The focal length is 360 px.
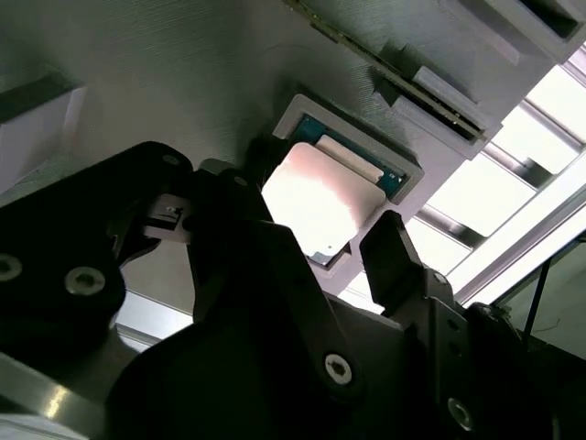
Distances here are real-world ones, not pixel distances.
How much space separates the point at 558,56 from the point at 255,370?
11.8 centimetres

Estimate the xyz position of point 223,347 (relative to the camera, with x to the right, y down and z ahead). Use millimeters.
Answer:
(-12, 24, 67)

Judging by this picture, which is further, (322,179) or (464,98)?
(322,179)

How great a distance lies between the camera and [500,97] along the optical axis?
13.2cm

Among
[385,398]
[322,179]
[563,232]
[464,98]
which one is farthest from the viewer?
[563,232]

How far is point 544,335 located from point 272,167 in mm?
1475

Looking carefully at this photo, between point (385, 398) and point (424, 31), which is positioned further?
point (424, 31)

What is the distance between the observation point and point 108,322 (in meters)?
0.063

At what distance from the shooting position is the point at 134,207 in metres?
0.089

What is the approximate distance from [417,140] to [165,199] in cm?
9.6

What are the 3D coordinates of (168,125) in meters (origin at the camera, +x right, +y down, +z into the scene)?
(-0.048, -0.036, 0.141)

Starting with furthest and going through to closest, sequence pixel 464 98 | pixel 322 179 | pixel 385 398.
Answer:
pixel 322 179 → pixel 464 98 → pixel 385 398

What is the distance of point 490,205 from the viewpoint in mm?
165

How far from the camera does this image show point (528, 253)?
178 mm

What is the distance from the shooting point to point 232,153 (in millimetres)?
147

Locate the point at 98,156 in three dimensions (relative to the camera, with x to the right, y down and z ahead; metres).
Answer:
(-0.080, -0.025, 0.149)

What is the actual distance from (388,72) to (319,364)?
83mm

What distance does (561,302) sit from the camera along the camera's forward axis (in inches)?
44.65

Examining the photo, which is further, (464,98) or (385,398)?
(464,98)

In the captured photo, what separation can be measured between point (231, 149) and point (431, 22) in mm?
84

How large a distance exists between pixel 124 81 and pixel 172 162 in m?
0.051

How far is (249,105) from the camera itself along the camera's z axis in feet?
0.446

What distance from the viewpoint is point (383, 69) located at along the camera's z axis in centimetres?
10.6
